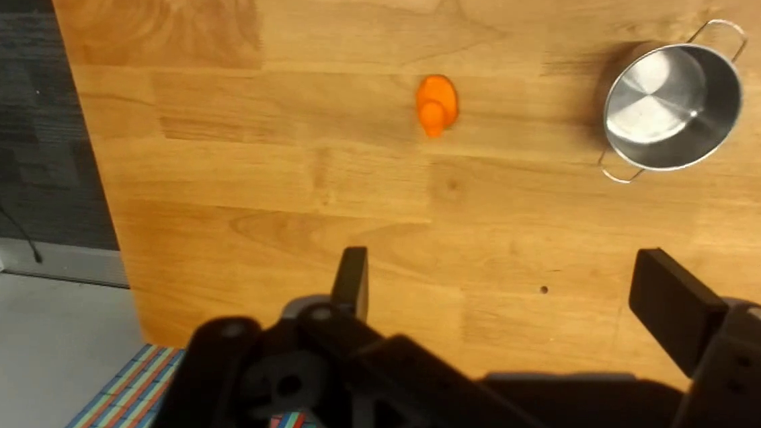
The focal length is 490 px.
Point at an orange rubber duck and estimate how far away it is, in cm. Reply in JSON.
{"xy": [436, 91], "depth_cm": 44.1}
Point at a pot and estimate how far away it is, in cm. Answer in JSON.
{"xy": [672, 100], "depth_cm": 42.3}
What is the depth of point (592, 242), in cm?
49.8
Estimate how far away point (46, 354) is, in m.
1.372
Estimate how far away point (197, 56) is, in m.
0.500
